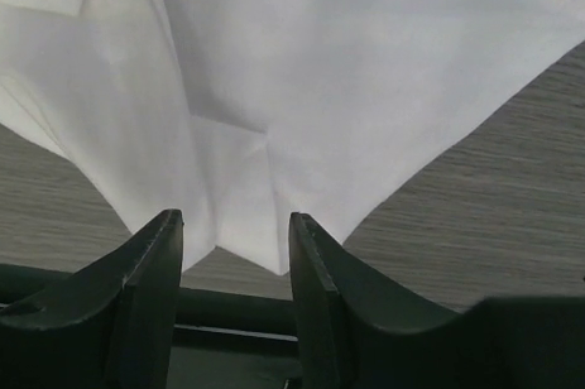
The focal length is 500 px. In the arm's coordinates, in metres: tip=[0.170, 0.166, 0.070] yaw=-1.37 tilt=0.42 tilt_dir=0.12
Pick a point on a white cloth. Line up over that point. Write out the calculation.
White cloth: pixel (360, 8)
Where the gripper would land: (231, 150)
Gap right in the image ≈ 0.046 m
Gap up in the image ≈ 0.055 m
Image right, in the arm's axes = (cos(yaw), sin(yaw)) = (cos(-1.37), sin(-1.37)) = (0.199, -0.980)
Image up, in the arm's axes = (-sin(yaw), cos(yaw)) = (0.980, 0.199)
Move = gap right × image right + gap up × image up = 0.046 × (0.199, -0.980) + 0.055 × (0.980, 0.199) = (0.063, -0.034) m
Goal = tip + move = (0.170, 0.166) + (0.063, -0.034) = (0.233, 0.132) m
Length of the move = √(0.063² + (-0.034)²) = 0.072 m
Lined up to begin with (within 0.02 m)? 0.072 ≥ 0.02, so no
